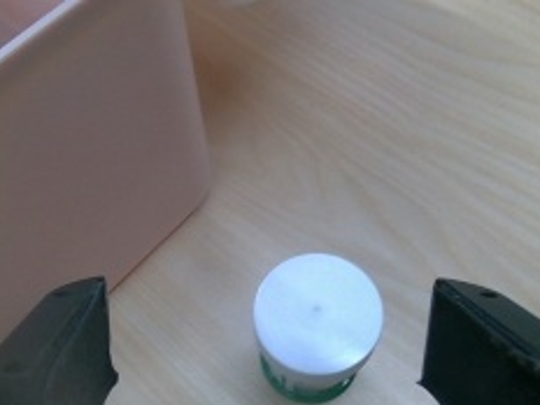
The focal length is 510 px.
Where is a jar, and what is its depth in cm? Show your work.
Location: (317, 317)
Endpoints: (254, 327), (380, 327)
Span in pixels = 380 - 254 = 126 px
Actual span ≈ 3.8 cm
Distance = focal length * actual span / span in pixels = 510 * 3.8 / 126 = 15.4 cm
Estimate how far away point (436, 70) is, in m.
0.26
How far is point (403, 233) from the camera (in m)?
0.22
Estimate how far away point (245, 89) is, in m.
0.27
